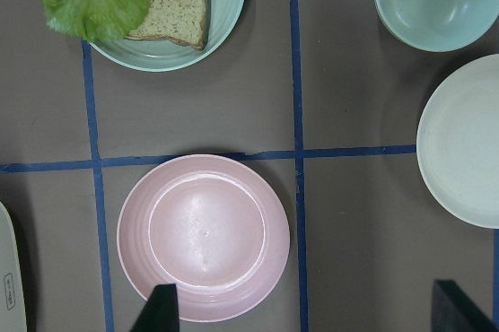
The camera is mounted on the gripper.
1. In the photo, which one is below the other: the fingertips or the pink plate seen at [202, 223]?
The fingertips.
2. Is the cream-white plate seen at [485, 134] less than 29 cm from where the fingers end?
Nope.
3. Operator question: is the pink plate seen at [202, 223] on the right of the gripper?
Nope.
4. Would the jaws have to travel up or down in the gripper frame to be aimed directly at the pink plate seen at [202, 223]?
Down.
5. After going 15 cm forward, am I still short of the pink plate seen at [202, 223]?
Yep.
